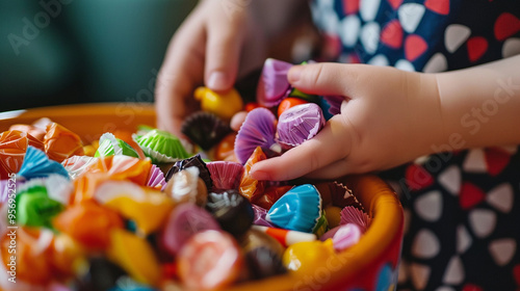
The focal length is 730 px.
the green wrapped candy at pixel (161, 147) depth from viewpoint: 42.5 cm.
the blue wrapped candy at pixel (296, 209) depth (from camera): 37.7 cm.
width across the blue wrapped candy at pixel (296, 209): 2.4 cm.
